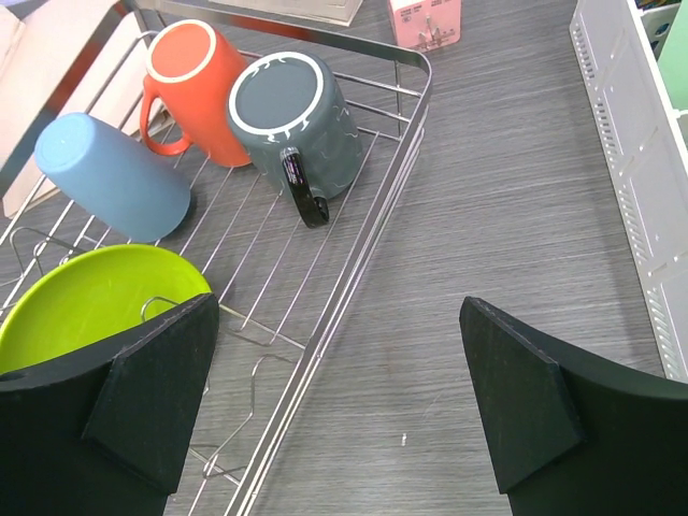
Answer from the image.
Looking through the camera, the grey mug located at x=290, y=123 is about 28.2 centimetres away.
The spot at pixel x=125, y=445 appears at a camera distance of 8.8 centimetres.
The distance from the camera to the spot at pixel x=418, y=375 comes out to 32.1 centimetres.
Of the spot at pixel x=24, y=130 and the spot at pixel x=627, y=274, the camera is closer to the spot at pixel x=627, y=274.
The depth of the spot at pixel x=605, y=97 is 32.6 centimetres.
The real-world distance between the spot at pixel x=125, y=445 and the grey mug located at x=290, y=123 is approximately 23.3 centimetres.
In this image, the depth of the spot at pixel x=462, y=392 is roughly 31.0 centimetres.
